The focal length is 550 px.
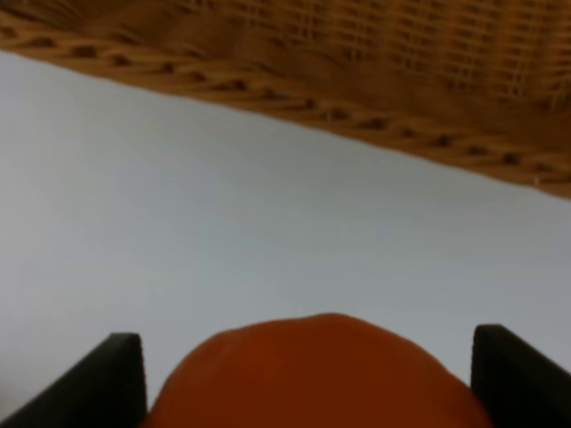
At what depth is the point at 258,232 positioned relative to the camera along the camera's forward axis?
27.1cm

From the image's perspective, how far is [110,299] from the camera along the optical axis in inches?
10.62

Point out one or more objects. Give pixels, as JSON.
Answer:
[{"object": "tangerine", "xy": [318, 379]}]

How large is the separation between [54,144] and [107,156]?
0.02m

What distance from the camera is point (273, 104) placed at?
19.7 cm

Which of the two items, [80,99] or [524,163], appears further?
[80,99]

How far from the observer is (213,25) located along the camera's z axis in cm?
23.6

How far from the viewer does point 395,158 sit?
0.27 metres

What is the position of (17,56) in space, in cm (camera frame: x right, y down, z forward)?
(-11.9, -7.0, 25.0)

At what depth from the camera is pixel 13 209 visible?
260 mm

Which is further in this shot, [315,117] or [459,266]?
[459,266]

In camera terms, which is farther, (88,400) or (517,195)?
(517,195)

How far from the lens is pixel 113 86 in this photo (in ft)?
0.84

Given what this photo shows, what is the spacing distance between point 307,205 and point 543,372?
173 millimetres

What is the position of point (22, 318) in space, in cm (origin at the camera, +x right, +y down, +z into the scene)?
(-12.6, 5.0, 26.8)

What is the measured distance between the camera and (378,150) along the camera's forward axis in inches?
10.59

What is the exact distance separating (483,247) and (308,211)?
9.1 centimetres

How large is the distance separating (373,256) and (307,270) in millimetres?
34
